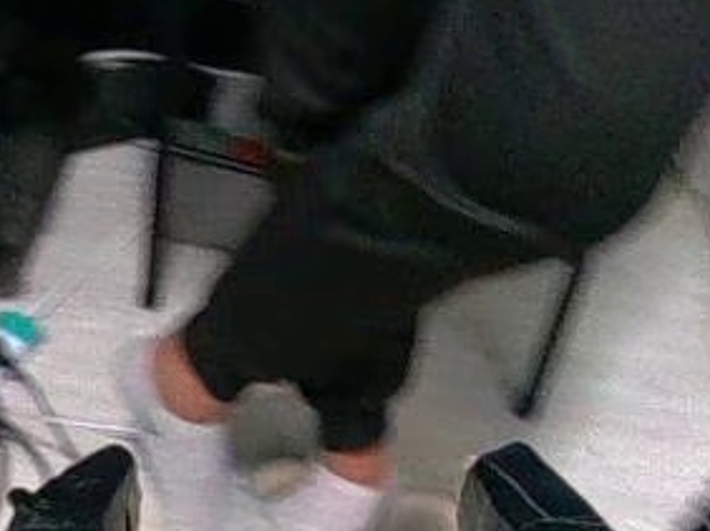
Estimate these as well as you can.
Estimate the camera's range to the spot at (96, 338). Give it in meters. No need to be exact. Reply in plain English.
The camera is separated from the spot at (96, 338) by 1.00 m.
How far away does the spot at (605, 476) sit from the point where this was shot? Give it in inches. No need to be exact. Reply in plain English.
The range from the camera to the spot at (605, 476) is 37 in.
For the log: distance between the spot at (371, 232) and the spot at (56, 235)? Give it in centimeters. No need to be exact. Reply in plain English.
The vector from the spot at (371, 232) to the spot at (56, 235) has a length of 62 cm.
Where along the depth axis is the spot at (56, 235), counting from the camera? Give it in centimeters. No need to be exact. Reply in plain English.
Along the camera's viewing axis, the spot at (56, 235) is 109 cm out.
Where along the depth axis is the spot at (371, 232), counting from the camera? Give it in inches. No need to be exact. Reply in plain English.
Along the camera's viewing axis, the spot at (371, 232) is 22 in out.
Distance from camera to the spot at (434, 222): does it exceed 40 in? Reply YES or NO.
NO
